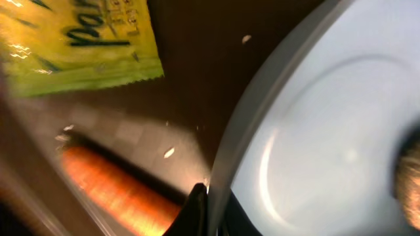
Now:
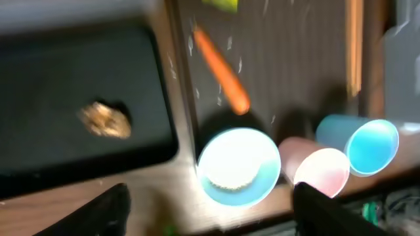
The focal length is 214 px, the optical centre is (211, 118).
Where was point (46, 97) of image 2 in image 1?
out of view
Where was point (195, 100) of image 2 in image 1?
out of view
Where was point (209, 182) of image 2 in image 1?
out of view
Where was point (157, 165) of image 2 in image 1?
out of view
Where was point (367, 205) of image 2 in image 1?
out of view
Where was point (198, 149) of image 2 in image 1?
out of view
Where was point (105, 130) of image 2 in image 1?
out of view
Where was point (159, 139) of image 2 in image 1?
out of view
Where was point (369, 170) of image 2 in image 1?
out of view
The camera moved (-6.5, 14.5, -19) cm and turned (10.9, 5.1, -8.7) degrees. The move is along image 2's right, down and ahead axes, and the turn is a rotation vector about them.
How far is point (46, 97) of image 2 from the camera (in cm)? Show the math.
Same point in image 1: out of view, so can't triangulate
Depth by eye ~ 28.4 cm
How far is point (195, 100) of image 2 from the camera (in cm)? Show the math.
Same point in image 1: out of view, so can't triangulate
Depth by eye ~ 31.6 cm
